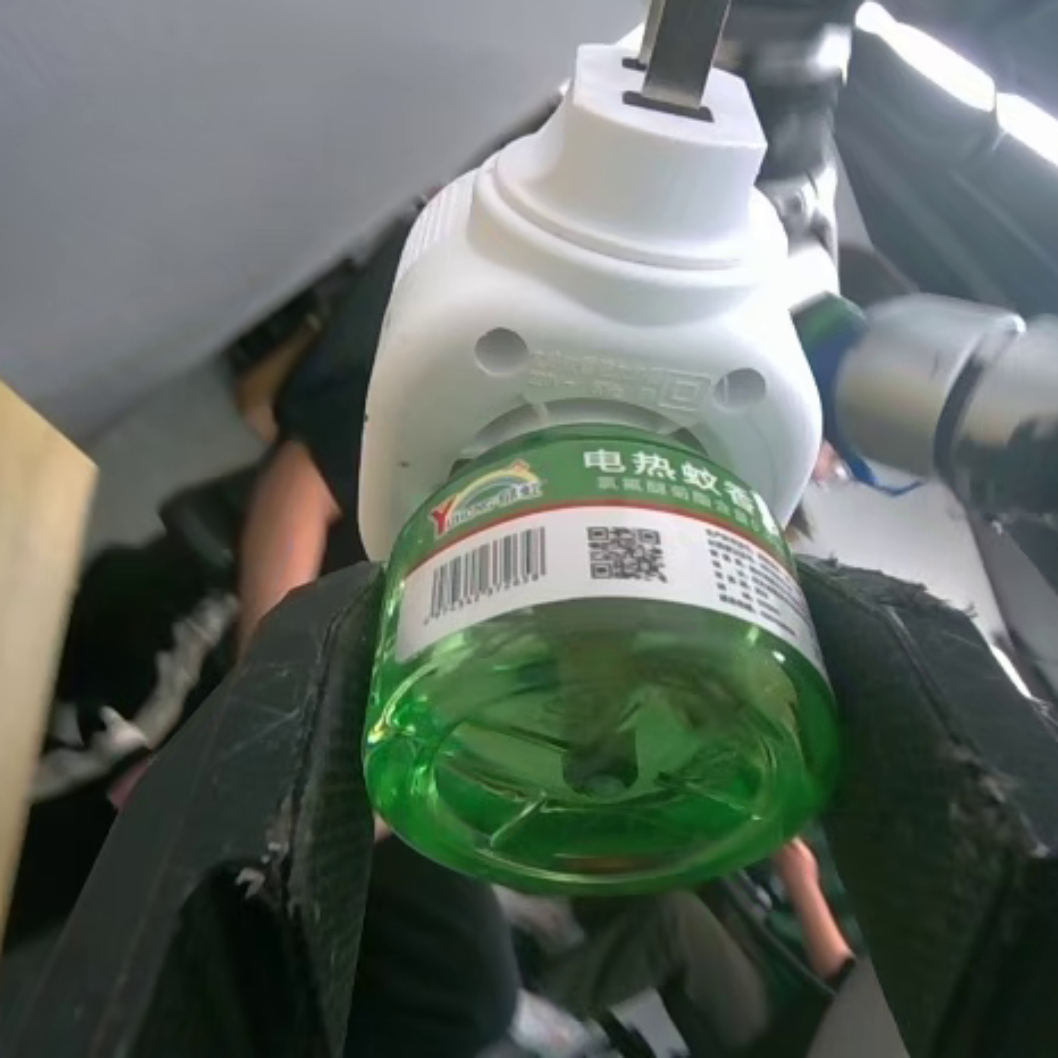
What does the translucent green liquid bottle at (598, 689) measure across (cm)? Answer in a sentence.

Width-wise, the translucent green liquid bottle at (598, 689) comes in at 3.8cm.

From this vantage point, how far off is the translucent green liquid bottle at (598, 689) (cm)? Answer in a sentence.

The translucent green liquid bottle at (598, 689) is at a depth of 7.4cm.

